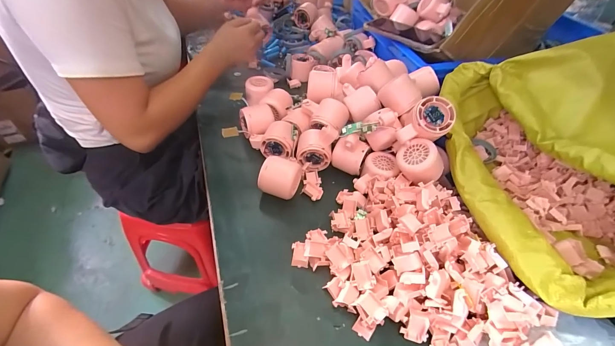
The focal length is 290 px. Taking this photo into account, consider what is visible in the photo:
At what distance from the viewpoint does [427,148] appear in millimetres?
405

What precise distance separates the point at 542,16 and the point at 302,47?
0.535 m

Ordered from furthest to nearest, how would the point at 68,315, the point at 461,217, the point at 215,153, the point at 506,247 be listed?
the point at 215,153
the point at 461,217
the point at 506,247
the point at 68,315

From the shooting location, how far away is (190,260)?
113.7 centimetres

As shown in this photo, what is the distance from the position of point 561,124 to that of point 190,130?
2.331 ft

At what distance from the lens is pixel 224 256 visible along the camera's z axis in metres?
0.376

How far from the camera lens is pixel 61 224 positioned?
3.991 feet

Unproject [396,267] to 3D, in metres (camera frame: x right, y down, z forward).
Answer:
(0.110, 0.117, 0.354)

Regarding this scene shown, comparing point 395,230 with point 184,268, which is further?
point 184,268

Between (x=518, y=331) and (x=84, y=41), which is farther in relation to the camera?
(x=84, y=41)

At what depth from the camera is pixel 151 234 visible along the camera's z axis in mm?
799

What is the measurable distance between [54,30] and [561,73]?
76.2cm

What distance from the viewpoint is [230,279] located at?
35.5 centimetres

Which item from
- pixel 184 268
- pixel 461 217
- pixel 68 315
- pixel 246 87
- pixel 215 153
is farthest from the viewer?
pixel 184 268

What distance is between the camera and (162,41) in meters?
0.509

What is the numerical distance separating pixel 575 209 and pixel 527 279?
0.227 meters

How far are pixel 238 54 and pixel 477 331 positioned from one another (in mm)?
577

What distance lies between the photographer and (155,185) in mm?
607

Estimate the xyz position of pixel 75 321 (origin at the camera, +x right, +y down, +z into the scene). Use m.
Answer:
(-0.229, 0.147, 0.283)

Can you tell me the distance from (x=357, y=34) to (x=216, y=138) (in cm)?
47.4

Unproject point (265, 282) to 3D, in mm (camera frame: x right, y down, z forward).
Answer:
(-53, 136, 357)

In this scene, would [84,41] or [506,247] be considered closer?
[506,247]

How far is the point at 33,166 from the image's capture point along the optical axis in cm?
144.3
